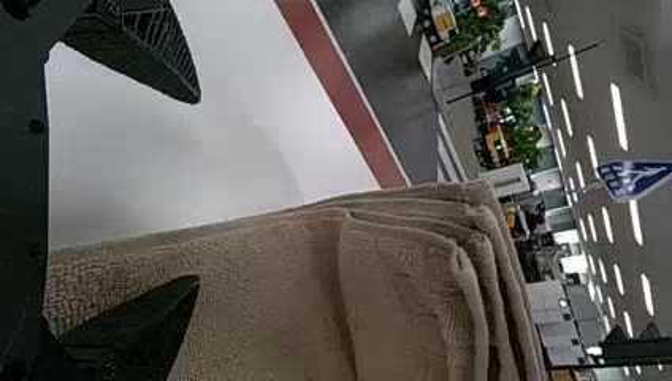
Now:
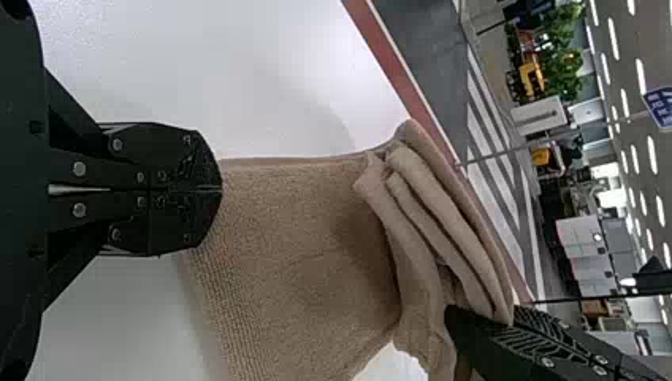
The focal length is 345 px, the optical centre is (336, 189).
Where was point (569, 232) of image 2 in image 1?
[536, 296]
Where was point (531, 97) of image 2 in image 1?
[497, 163]
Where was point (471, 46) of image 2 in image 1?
[442, 113]
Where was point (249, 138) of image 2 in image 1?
[153, 179]
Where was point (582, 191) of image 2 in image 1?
[546, 256]
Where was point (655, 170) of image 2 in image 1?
[611, 239]
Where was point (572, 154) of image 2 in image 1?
[536, 219]
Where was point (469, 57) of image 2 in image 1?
[440, 123]
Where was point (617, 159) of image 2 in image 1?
[576, 226]
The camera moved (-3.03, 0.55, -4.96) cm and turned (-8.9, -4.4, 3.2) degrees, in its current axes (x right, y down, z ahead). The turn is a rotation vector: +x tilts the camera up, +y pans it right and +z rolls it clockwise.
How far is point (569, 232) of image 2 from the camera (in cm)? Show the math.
In image 1: (536, 296)
Lens distortion: small
Without the rotation = (536, 296) rotated by (8.9, 4.4, -3.2) degrees = (570, 231)
Disparity in x = 570 - 569 = 1 px, too small to triangulate
Depth by eye: about 668.5 cm
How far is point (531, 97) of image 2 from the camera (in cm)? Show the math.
In image 1: (497, 163)
Lens distortion: small
Without the rotation = (497, 163) rotated by (8.9, 4.4, -3.2) degrees = (532, 95)
Disparity in y = 95 - 97 = -2 px, too small to triangulate
Depth by eye: about 778.4 cm
